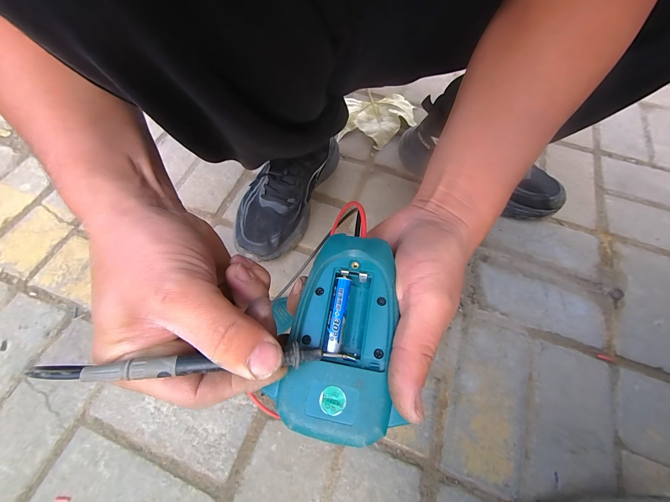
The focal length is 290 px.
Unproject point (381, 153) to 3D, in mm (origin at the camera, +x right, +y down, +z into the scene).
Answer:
(89, -184, 538)

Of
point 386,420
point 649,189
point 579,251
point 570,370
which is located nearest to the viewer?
point 386,420

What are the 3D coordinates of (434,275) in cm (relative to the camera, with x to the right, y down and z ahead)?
(5.2, 1.3, 14.9)

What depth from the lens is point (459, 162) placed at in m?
0.19

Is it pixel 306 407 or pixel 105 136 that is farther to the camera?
pixel 105 136

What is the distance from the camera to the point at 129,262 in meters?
0.13

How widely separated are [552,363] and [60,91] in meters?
0.55

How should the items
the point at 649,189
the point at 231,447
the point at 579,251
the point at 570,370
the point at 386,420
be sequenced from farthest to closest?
the point at 649,189
the point at 579,251
the point at 570,370
the point at 231,447
the point at 386,420

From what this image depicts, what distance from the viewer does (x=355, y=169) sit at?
1.703 feet

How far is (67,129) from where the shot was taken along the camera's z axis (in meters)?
0.16

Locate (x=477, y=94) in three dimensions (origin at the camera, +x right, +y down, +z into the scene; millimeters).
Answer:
(100, -110, 199)

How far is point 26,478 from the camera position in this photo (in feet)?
1.01

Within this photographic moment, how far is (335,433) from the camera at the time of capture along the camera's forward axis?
13.8 cm

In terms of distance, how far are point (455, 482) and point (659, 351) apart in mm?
334

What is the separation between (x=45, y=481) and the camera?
0.31 metres

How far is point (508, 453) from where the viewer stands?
1.079 feet

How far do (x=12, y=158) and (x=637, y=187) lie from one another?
1130 mm

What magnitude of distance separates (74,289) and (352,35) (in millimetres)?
482

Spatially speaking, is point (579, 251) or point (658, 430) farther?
point (579, 251)

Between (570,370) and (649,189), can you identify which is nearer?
(570,370)

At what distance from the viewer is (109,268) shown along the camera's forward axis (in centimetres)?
12.8

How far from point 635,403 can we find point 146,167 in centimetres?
57.6

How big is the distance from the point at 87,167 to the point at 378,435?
20.2 cm
